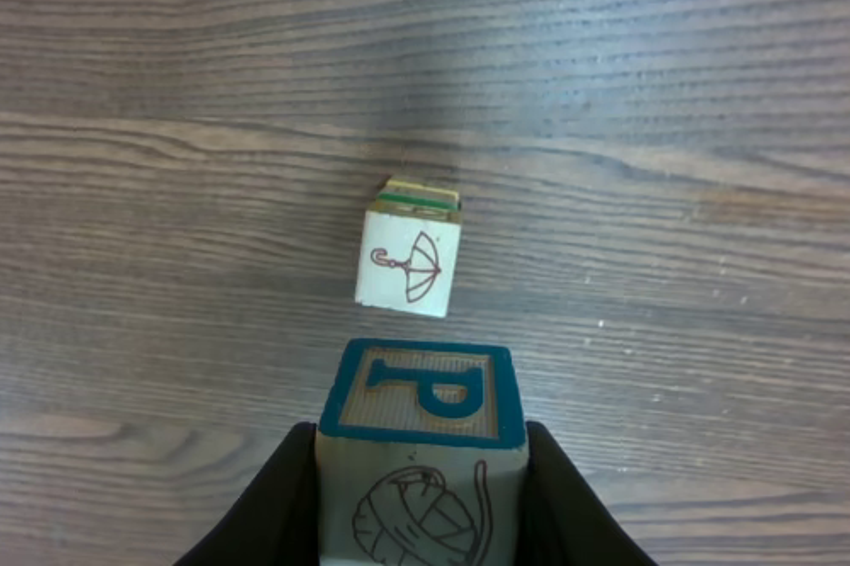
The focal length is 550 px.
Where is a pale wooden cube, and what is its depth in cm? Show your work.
Position in the image: (412, 237)
Edges: (360, 252), (454, 266)
Span in the image = sqrt((454 - 360)^2 + (266 - 252)^2) = 95 px
Actual span ≈ 2.9 cm
Distance = focal length * actual span / span in the image = 550 * 2.9 / 95 = 16.8 cm
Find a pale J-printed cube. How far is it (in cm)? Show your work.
Position in the image: (420, 437)
Edges: (317, 452), (527, 452)
Span in the image = 527 - 317 = 210 px
Actual span ≈ 3.0 cm
Distance = focal length * actual span / span in the image = 550 * 3.0 / 210 = 7.9 cm
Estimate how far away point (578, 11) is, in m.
0.234
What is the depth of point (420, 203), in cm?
19.1
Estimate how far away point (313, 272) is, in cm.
27.0
